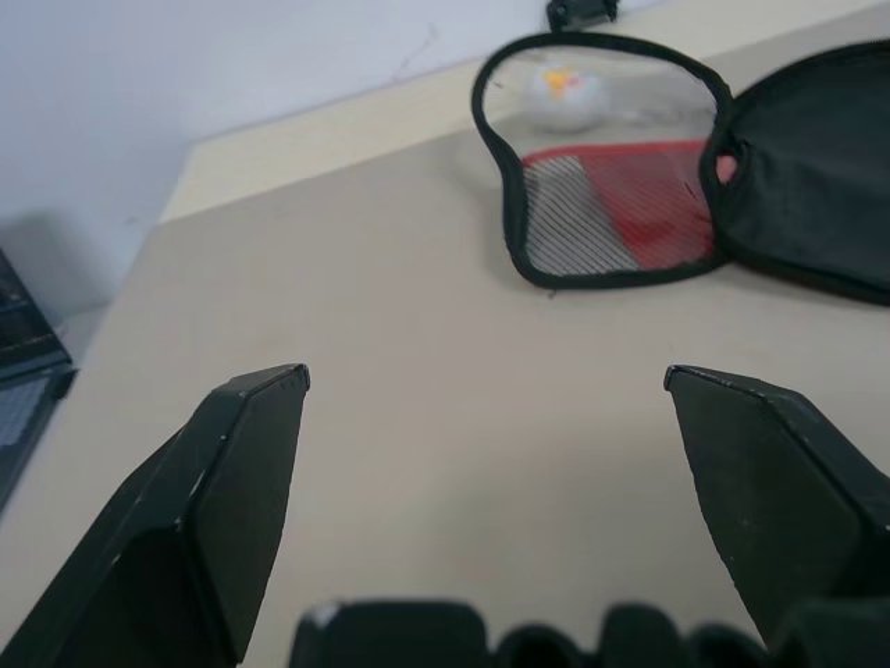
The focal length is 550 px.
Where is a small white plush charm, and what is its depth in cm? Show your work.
Location: (563, 96)
Edge pixels: (525, 94), (604, 105)
Apparent span = √((604 − 525)² + (105 − 94)²) = 80 px
Real span ≈ 5.6 cm
Depth = focal length × real span ÷ apparent span = 550 × 5.6 ÷ 80 = 38.5 cm
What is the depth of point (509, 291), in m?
0.286
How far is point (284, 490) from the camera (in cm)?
8.8
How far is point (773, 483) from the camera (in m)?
0.072
